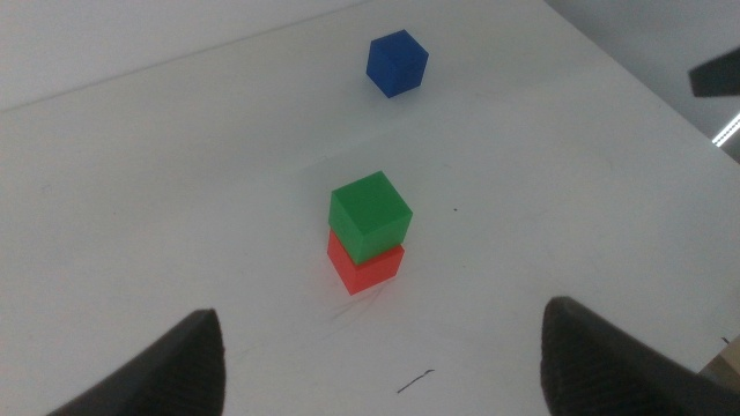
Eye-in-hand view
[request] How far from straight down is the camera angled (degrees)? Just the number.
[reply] 35
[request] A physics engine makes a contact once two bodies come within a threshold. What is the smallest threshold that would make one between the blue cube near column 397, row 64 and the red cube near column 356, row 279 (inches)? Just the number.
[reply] 8.8
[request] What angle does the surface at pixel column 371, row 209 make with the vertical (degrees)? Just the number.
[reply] 88
